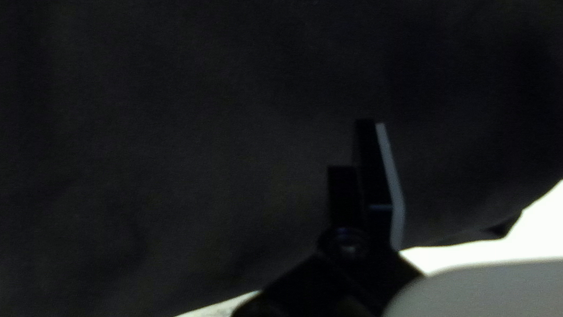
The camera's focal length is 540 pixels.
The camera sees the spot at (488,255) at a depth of 209 mm.
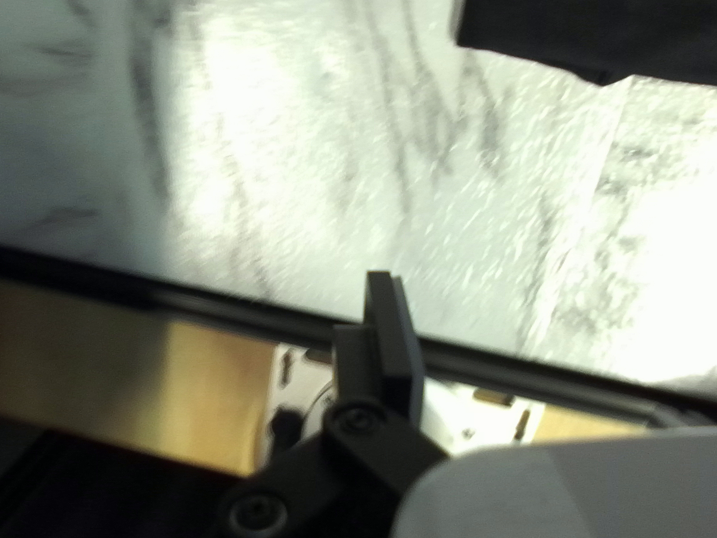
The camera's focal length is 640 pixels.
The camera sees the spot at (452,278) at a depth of 412 mm.
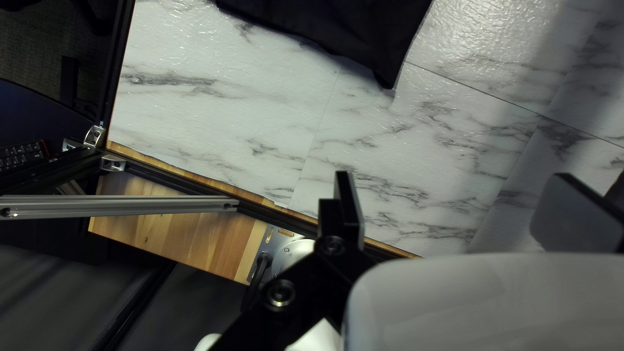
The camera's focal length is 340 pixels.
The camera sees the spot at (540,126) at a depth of 515 mm.
